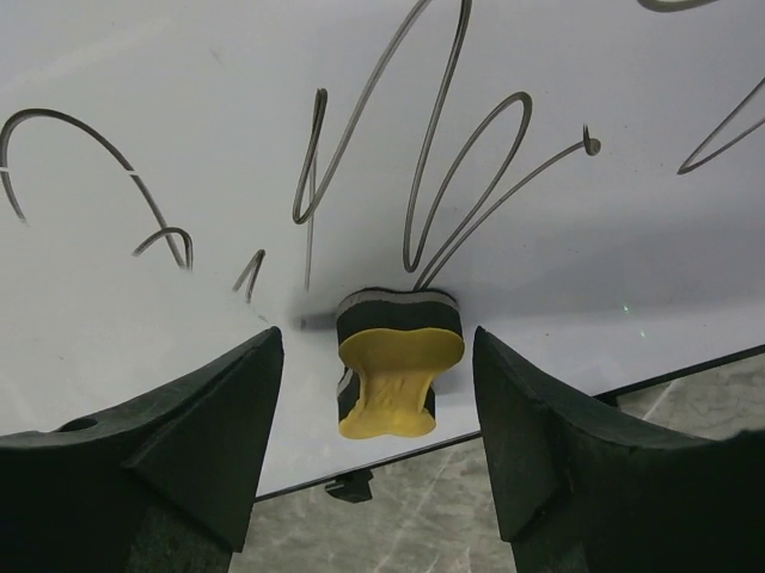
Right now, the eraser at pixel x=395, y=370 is 0.5 in from the gripper tips.
